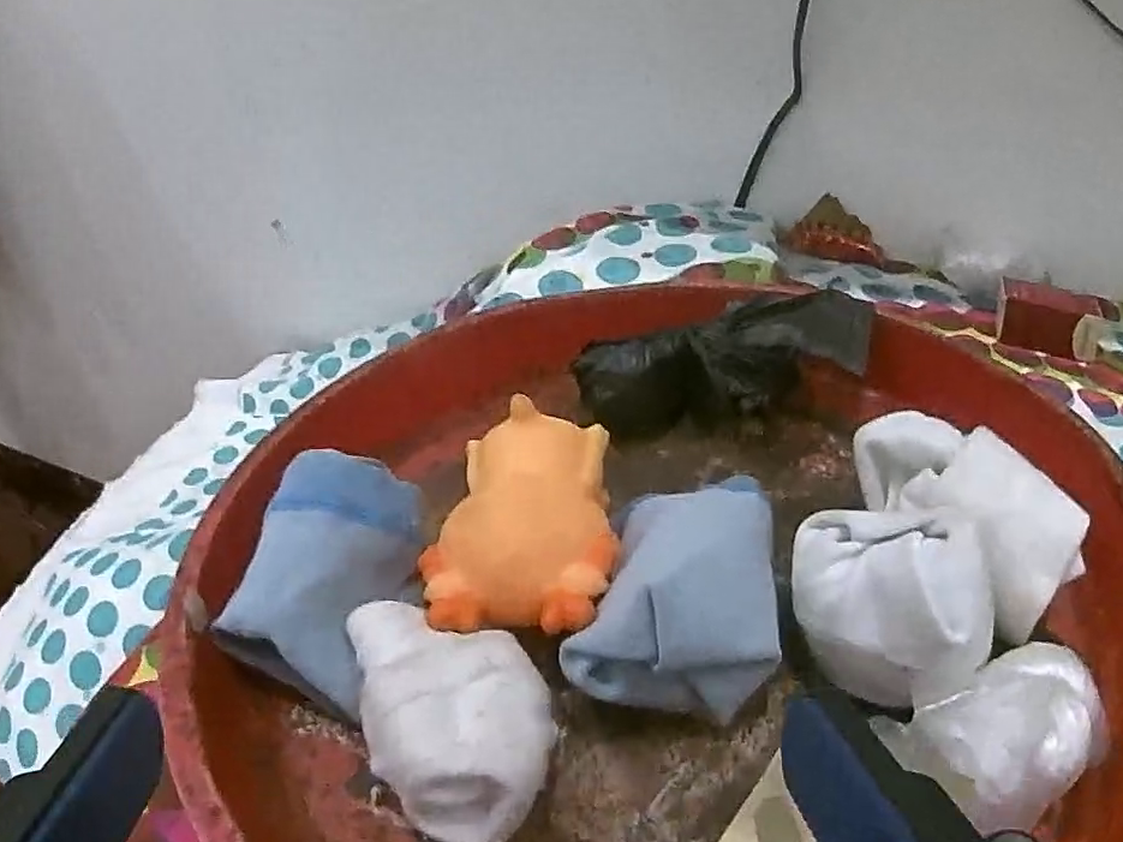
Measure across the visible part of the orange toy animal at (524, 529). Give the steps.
Real size ≈ 4.8 cm
Edges: (460, 504), (613, 565)
Size in the image = √((613 - 460)² + (565 - 504)²) = 165 px
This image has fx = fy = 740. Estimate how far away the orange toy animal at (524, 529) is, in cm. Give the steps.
Depth = focal length · real size / size in the image = 740 · 4.8 / 165 = 21.5 cm
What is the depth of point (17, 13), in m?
0.673
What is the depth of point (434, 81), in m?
0.516
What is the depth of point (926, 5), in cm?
31.2
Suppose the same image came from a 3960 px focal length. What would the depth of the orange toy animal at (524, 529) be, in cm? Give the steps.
Depth = focal length · real size / size in the image = 3960 · 4.8 / 165 = 115.2 cm
